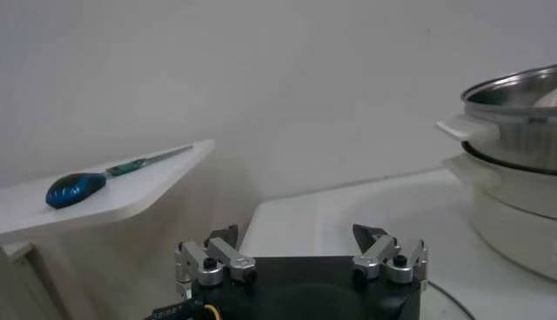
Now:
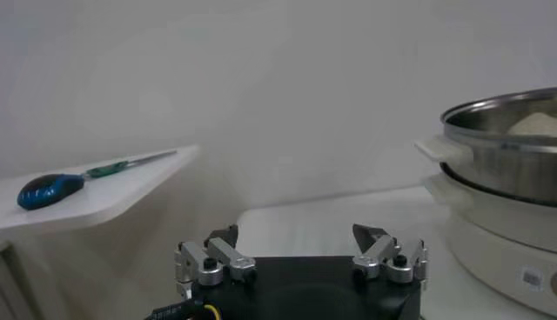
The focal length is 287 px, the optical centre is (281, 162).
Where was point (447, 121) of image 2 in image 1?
[469, 99]
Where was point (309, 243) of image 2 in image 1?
[329, 231]
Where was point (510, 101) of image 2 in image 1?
[534, 76]
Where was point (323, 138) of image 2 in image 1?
[336, 126]
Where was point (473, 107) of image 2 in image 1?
[496, 84]
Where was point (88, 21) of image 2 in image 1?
[97, 21]
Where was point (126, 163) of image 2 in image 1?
[144, 160]
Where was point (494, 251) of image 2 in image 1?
[524, 229]
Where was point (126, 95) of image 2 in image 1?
[138, 93]
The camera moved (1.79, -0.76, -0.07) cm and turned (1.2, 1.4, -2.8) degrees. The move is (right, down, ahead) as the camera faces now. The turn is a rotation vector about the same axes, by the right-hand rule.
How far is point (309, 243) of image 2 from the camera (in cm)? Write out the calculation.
In image 1: (329, 231)
Lens distortion: small
Corrected for the turn = (329, 231) rotated by (-1.2, -1.4, 2.8) degrees = (318, 239)
Shift in x = 318 - 309 = 9 px, too small to triangulate
Depth: about 55.7 cm
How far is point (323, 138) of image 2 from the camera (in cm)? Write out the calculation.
In image 1: (336, 126)
Lens distortion: small
Corrected for the turn = (336, 126) rotated by (-1.2, -1.4, 2.8) degrees = (330, 135)
Shift in x = 330 - 323 = 7 px, too small to triangulate
Depth: about 69.7 cm
